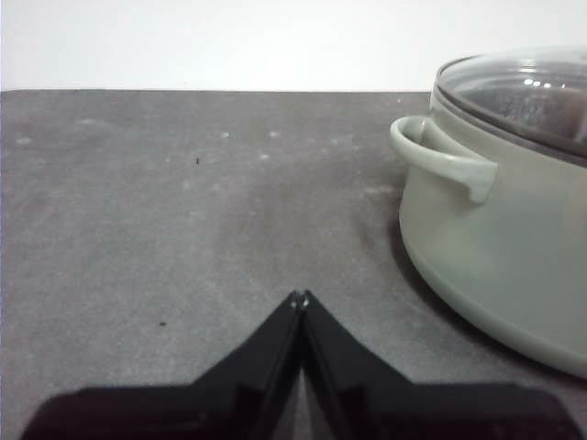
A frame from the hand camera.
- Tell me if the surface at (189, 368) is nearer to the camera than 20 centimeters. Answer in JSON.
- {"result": false}
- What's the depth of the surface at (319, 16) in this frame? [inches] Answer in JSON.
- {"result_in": 25.9}
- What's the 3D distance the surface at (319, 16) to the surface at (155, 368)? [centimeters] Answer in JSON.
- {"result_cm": 59.3}
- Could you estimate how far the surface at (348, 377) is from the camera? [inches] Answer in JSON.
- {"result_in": 3.2}
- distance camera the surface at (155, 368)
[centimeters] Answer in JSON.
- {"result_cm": 24.1}
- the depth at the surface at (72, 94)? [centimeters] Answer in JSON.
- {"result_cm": 64.9}
